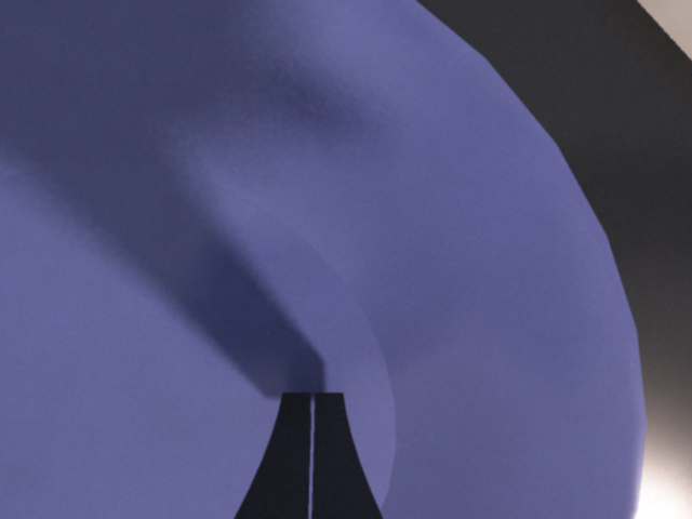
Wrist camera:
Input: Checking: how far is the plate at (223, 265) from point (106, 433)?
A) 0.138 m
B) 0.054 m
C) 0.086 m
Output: B)
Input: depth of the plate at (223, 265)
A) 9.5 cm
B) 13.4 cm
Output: B)
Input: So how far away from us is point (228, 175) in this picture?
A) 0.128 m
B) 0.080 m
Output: A)
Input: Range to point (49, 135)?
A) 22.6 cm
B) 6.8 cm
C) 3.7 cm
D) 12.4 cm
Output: D)
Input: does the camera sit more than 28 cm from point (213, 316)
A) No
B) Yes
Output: A)
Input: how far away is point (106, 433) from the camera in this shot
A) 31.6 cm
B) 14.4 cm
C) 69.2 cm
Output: B)
